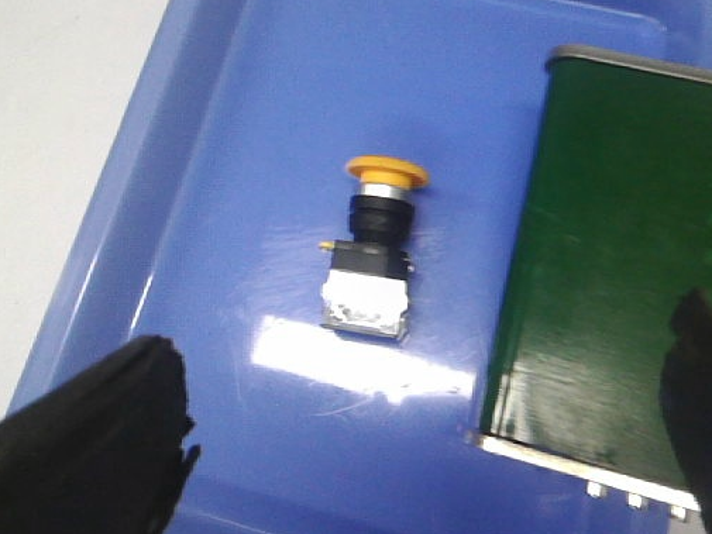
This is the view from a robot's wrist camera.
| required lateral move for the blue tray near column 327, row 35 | left |
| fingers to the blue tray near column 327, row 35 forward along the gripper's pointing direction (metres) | 0.262 |
